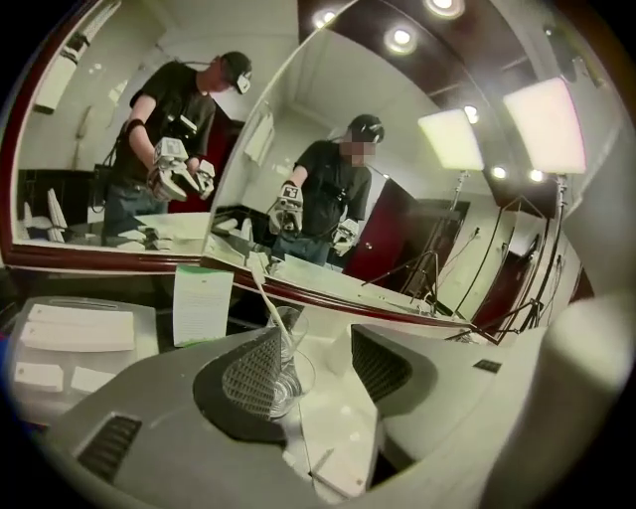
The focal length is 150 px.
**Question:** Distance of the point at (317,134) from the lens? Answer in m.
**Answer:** 1.44 m

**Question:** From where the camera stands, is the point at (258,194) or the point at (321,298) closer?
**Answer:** The point at (321,298)

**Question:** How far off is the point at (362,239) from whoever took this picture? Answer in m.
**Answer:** 1.81 m

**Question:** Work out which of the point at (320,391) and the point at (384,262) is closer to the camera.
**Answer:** The point at (320,391)

